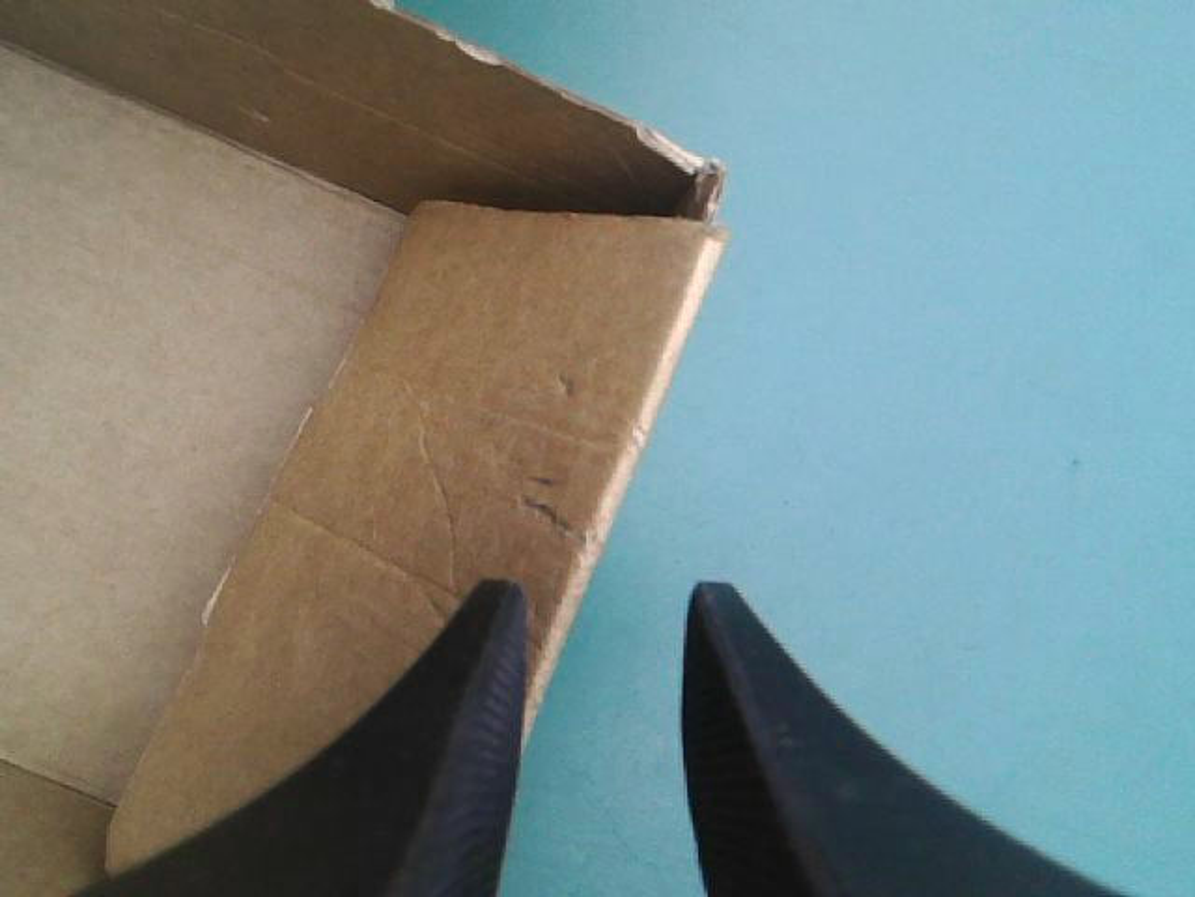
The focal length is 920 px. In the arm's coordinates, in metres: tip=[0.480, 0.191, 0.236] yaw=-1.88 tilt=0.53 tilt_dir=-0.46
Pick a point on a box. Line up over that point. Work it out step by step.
Box: at (284, 210)
Going straight down, the gripper lands at: (550, 596)
Error right in the image ≈ -0.081 m
Error up in the image ≈ 0.110 m
Image right, in the arm's axes = (cos(yaw), sin(yaw)) = (cos(-1.88), sin(-1.88)) = (-0.304, -0.953)
Image up, in the arm's axes = (-sin(yaw), cos(yaw)) = (0.953, -0.304)
Move = error right * image right + error up * image up = -0.081 * (-0.304, -0.953) + 0.110 * (0.953, -0.304) = (0.129, 0.044) m
Target = tip + move = (0.480, 0.191) + (0.129, 0.044) = (0.609, 0.235) m
Distance to move = sqrt(0.129^2 + 0.044^2) = 0.136 m
Already lined up (within 0.02 m)? 0.136 >= 0.02, so no
